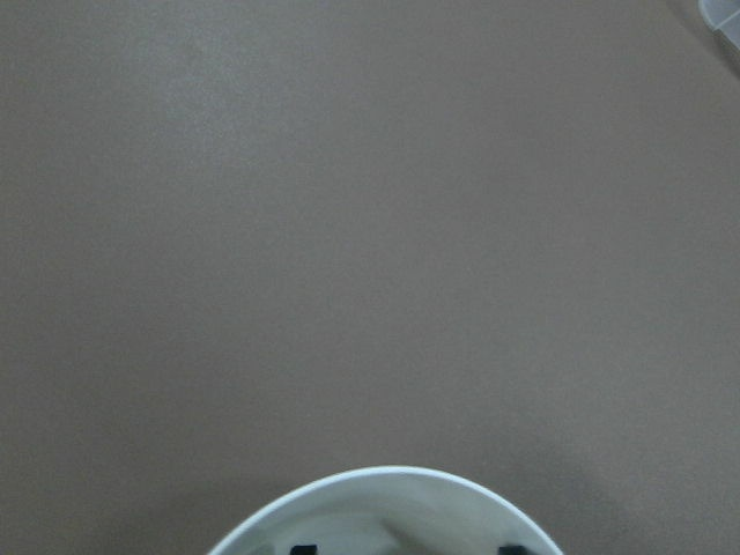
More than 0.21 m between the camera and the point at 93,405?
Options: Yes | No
No
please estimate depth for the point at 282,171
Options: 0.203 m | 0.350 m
0.203 m
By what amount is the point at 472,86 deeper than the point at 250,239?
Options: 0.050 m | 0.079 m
0.050 m
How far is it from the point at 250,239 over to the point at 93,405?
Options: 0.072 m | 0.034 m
0.072 m
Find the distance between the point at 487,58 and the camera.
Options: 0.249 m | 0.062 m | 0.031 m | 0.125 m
0.249 m
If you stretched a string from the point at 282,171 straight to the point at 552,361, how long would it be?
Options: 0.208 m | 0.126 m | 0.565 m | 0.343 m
0.126 m
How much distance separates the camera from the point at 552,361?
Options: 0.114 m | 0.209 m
0.209 m
